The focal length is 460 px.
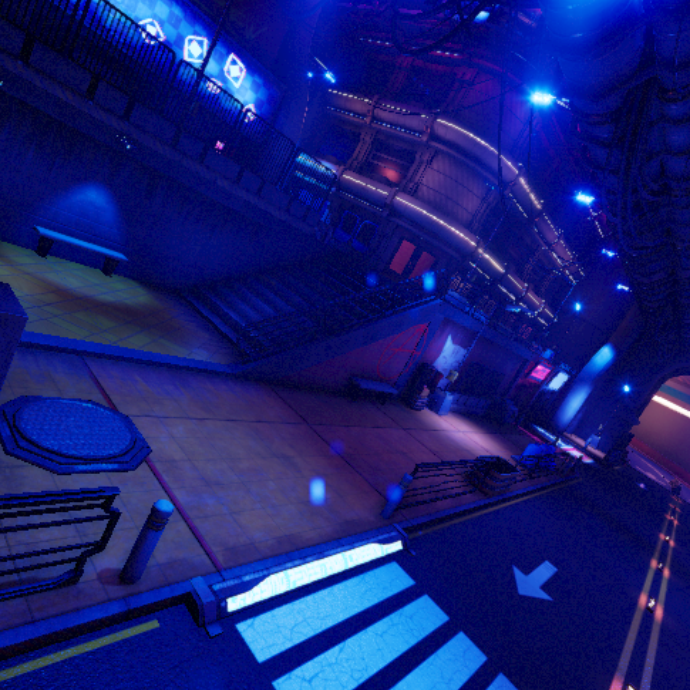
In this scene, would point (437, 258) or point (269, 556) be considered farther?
point (437, 258)

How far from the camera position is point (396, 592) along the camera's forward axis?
7.70m

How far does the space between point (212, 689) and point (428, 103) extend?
30.3 meters

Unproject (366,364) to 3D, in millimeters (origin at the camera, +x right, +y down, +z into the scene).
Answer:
(853, 782, 16830)

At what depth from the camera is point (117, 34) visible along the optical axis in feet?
61.5

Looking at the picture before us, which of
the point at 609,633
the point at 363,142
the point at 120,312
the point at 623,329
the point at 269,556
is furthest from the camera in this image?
the point at 623,329

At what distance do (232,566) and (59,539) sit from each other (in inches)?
83.3

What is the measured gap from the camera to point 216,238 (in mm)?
17948

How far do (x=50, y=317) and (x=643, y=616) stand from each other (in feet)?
55.2

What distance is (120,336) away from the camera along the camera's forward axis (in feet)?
38.1

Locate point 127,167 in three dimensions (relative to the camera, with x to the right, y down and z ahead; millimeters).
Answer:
(-6612, -5411, 14980)

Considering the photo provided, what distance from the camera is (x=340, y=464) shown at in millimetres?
10980

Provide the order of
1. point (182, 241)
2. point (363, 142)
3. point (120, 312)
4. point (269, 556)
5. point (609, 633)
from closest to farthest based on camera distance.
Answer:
point (269, 556) → point (609, 633) → point (120, 312) → point (182, 241) → point (363, 142)

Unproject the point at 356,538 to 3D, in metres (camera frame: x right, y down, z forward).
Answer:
(0.24, 3.64, 8.34)

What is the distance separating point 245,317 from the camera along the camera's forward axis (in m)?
16.9

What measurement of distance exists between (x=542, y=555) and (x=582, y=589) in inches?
49.1

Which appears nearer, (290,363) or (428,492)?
(428,492)

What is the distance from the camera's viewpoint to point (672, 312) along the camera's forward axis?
26.6 meters

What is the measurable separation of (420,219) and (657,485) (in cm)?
3334

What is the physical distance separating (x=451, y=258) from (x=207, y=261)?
15.5 meters

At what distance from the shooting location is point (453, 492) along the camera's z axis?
41.8ft

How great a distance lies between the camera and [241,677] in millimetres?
5063
